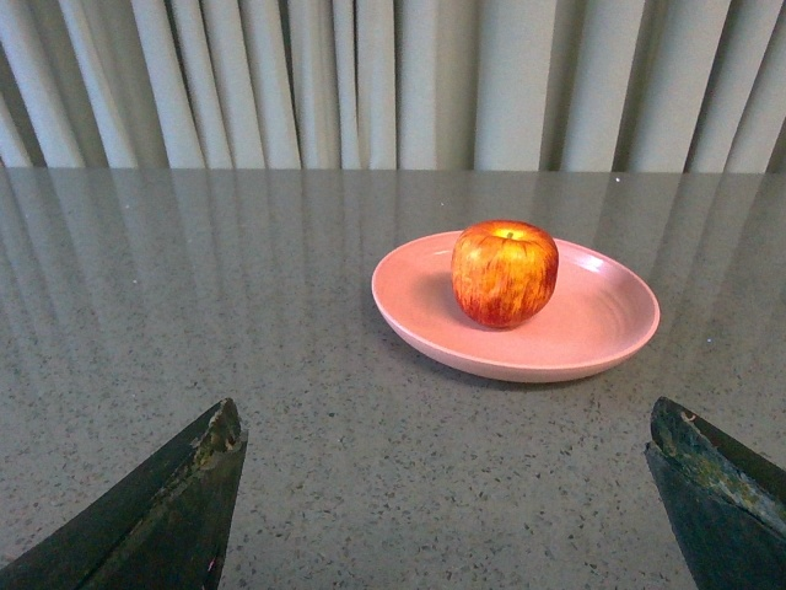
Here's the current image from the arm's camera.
**The apple, the plate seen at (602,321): which is nearer to the fingertips?**
the apple

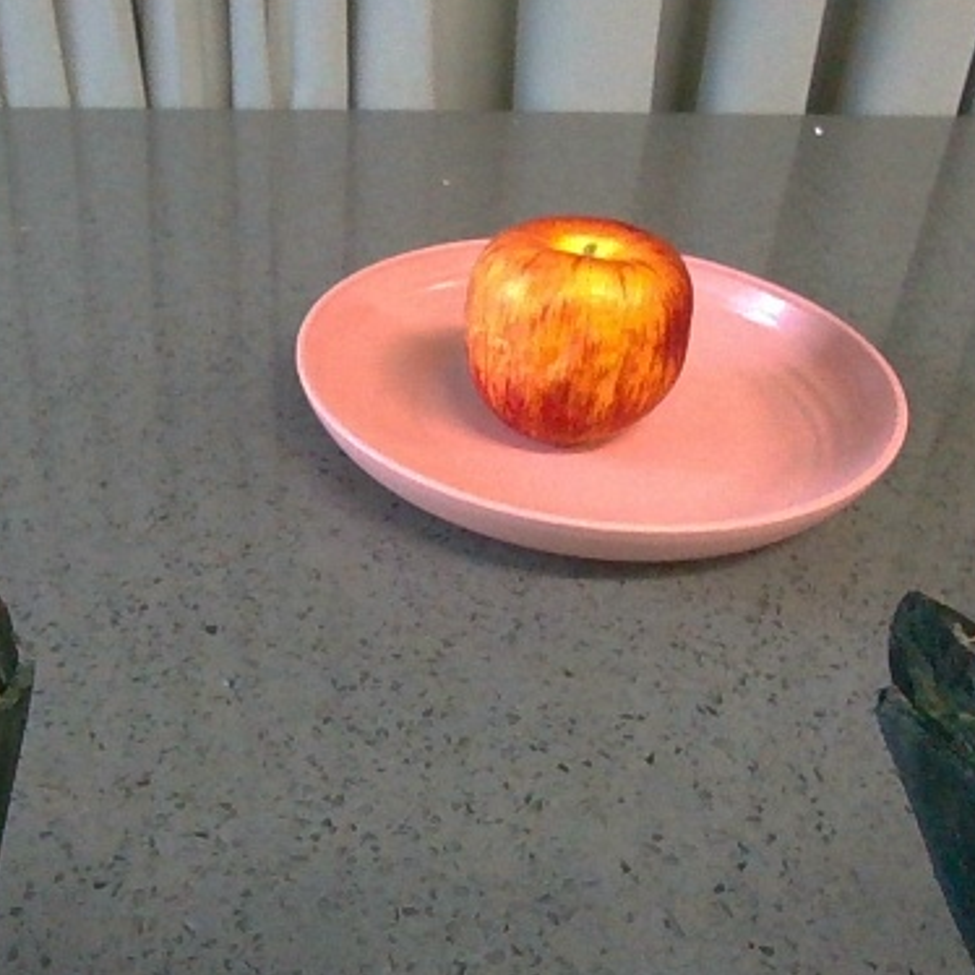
**The plate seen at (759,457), the apple: which is nearer to the fingertips?**
the apple

